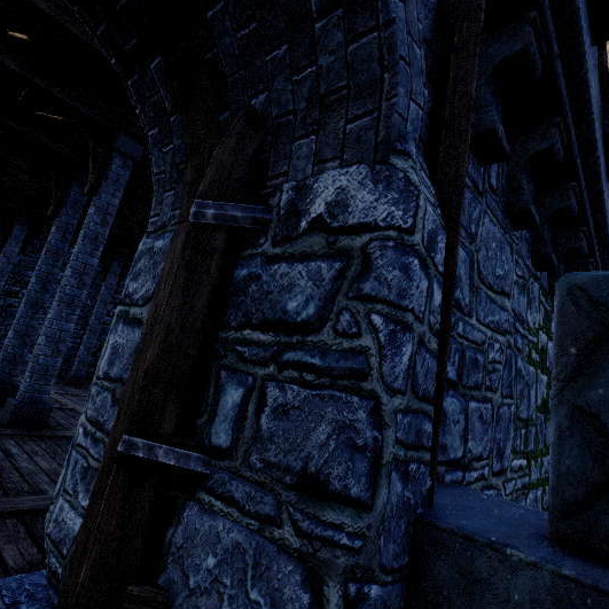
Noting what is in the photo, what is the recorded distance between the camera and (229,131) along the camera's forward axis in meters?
2.04

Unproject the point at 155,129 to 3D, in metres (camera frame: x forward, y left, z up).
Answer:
(2.78, 1.11, 1.32)

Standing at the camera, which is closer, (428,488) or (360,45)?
(428,488)

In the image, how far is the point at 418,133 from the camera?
1619 millimetres

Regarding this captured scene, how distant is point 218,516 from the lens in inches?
56.8

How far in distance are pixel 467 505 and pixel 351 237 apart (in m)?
1.24

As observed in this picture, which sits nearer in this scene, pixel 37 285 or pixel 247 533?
pixel 247 533

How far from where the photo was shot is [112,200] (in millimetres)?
7062

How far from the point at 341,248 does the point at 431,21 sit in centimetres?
150

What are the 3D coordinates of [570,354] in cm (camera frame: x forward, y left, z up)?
(133, -99, -19)

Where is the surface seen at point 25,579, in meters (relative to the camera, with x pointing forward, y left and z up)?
(2.24, 1.62, -1.61)

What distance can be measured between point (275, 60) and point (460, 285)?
1.62 meters

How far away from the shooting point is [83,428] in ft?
8.22

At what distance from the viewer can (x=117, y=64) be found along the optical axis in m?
2.70

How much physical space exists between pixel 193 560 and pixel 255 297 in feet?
3.53

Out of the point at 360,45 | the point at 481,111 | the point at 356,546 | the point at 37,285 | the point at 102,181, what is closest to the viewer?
the point at 356,546

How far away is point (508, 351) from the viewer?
9.78ft

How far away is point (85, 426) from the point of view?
2.49m

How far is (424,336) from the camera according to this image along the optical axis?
4.44 feet

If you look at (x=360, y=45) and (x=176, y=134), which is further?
(x=176, y=134)

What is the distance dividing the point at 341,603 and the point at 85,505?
176 centimetres

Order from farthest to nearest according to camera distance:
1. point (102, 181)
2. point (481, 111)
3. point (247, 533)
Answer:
1. point (102, 181)
2. point (481, 111)
3. point (247, 533)

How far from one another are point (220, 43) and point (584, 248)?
15.1ft
